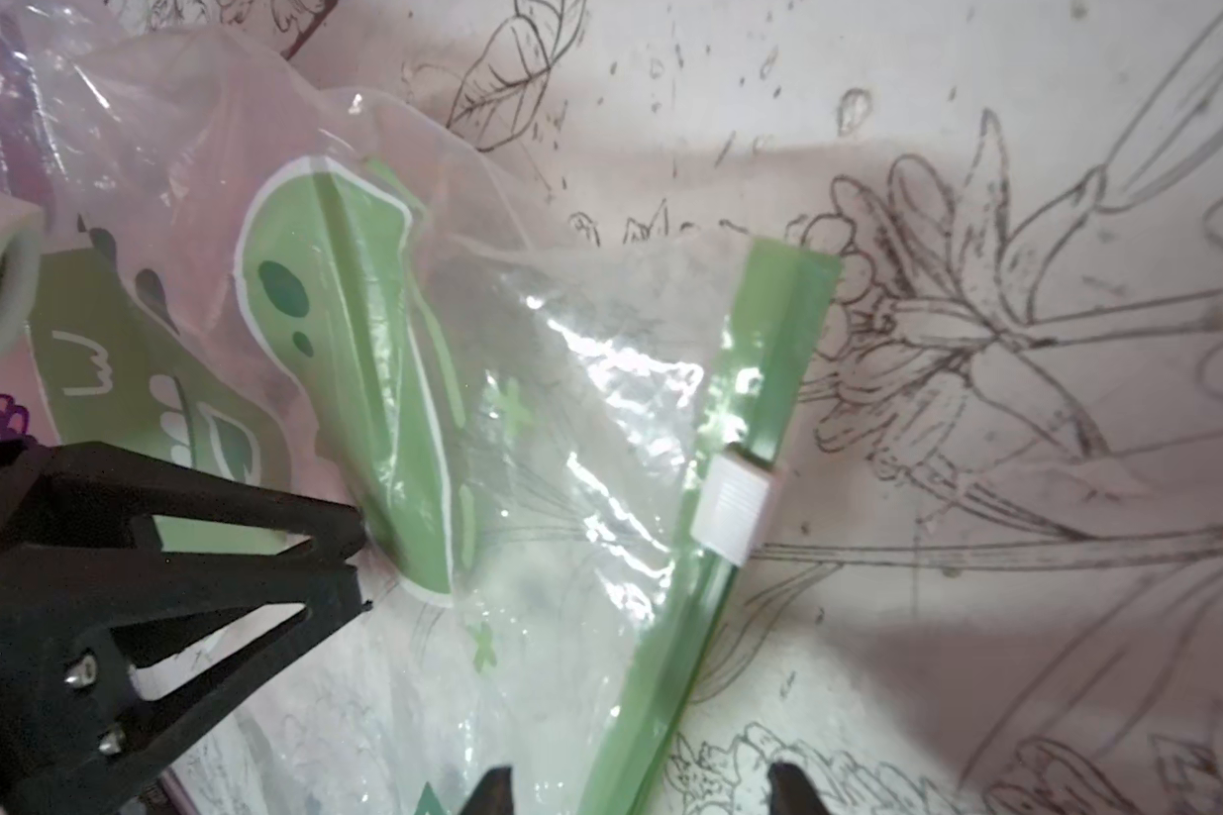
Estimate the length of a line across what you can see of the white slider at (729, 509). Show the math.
True size ≈ 1.5 cm
Edges: (710, 551), (752, 461)
Apparent size = √((752 - 710)² + (551 - 461)²) = 99 px
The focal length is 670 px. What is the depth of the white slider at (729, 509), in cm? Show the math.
Depth = focal length · true size / apparent size = 670 · 1.5 / 99 = 10.2 cm
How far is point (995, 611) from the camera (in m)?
0.098
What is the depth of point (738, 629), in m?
0.127
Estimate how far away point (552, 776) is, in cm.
16.4
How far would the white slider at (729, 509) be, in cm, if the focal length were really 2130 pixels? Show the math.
Depth = focal length · true size / apparent size = 2130 · 1.5 / 99 = 32.3 cm
